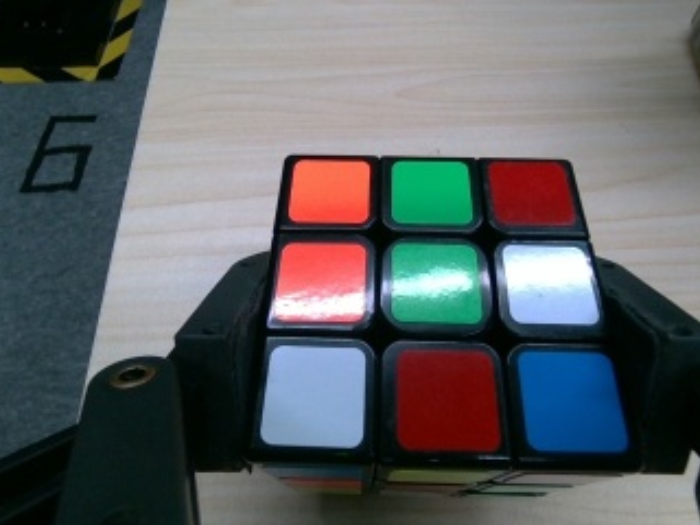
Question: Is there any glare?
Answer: Yes, on the cube's middle row

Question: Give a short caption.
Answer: A robot gripper holds a scrambled puzzle cube above a light wood-grain surface.

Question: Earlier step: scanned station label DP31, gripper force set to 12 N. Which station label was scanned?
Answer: The scanned station label was DP31.

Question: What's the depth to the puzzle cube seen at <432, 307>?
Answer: 2.8in.

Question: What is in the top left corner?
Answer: It is a dark area bordered by yellow and black striped tape.

